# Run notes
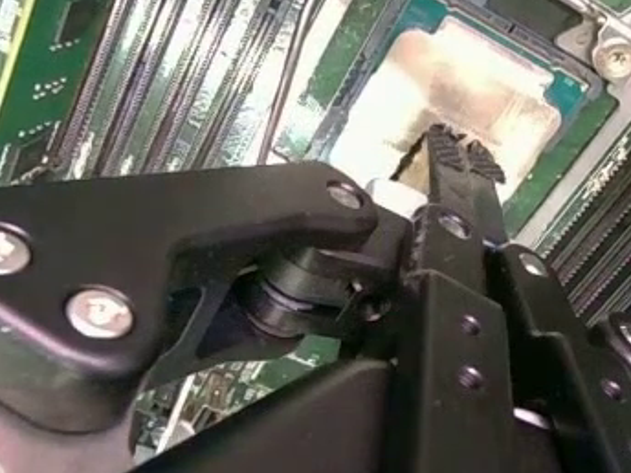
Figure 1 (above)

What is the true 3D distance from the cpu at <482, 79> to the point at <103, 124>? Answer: 0.088 m
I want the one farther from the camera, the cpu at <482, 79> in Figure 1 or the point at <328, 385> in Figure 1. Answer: the cpu at <482, 79> in Figure 1
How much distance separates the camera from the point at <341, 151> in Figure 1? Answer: 0.169 m
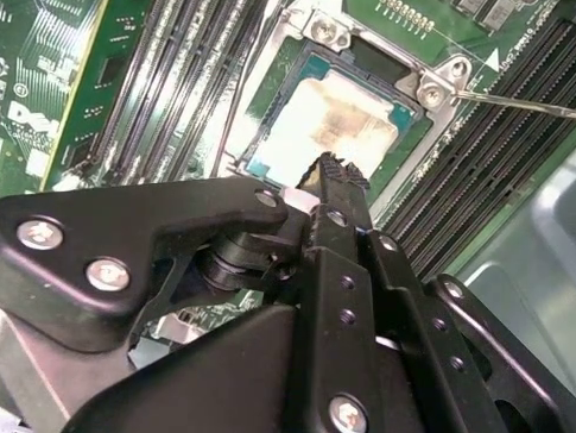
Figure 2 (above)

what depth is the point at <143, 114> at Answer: 0.180 m
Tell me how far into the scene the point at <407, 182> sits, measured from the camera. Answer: 0.196 m
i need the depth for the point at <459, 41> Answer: 0.166 m
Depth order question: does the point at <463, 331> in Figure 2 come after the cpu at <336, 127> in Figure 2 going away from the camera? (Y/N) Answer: N
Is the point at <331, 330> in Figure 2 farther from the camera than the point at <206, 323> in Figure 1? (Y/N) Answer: N
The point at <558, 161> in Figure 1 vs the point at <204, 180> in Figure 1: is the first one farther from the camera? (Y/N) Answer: Y
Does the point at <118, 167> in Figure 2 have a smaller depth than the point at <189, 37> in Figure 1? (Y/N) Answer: N
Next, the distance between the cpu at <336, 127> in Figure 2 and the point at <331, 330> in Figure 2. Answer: 0.112 m
